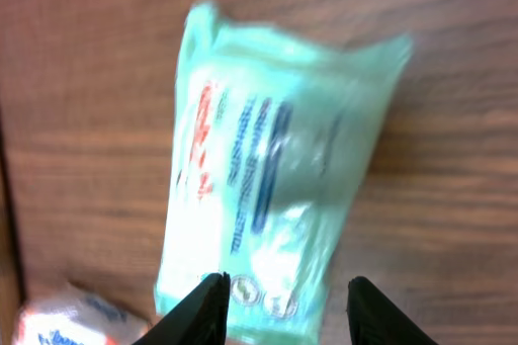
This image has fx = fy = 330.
Is the robot's tool lined up with the mint-green plastic pouch at (272, 173), allowing 0.43 inches of error? Yes or no?
Answer: no
Tell me the along-axis distance from the gripper's tips to the mint-green plastic pouch at (272, 173). Report lengths in inches. Just the number.
Answer: 1.2
